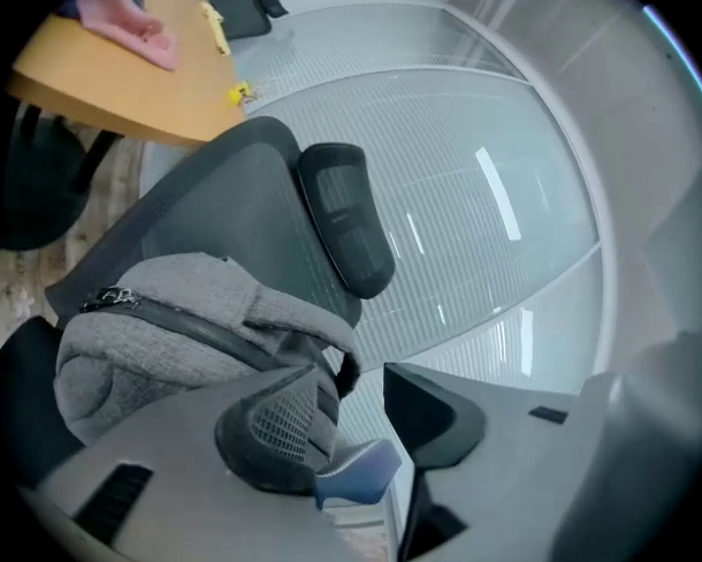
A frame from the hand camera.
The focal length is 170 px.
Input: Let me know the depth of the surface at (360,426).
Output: about 58.4 cm
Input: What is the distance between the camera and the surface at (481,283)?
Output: about 51.6 cm
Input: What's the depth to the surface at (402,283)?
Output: about 51.9 cm
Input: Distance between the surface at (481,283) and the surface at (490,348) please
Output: about 26.2 cm
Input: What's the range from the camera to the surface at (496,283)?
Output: about 51.5 cm
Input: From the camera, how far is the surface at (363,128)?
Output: about 45.9 cm
